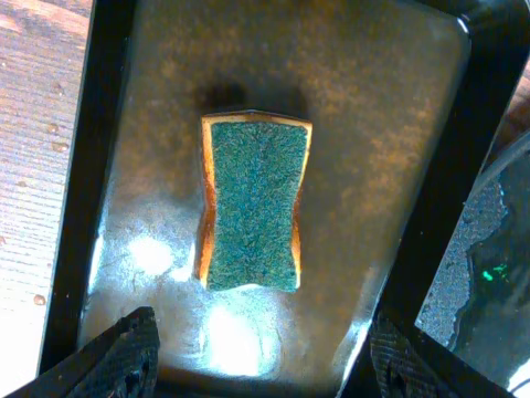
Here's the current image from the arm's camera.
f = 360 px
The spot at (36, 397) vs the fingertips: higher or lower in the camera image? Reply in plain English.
In the camera image, the spot at (36, 397) appears lower than the fingertips.
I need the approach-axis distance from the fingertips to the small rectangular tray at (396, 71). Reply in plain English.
Around 13.6 cm forward.
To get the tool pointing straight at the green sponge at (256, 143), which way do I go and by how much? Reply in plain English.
Move the gripper 0.4 cm left and 2.2 cm up.
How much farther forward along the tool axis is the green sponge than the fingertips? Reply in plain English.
9.2 cm more.
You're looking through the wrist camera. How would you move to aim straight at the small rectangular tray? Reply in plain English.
Approximately 7.2 cm right and 4.9 cm up.
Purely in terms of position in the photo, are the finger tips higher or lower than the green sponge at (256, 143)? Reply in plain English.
In the photo, the finger tips appear lower than the green sponge at (256, 143).
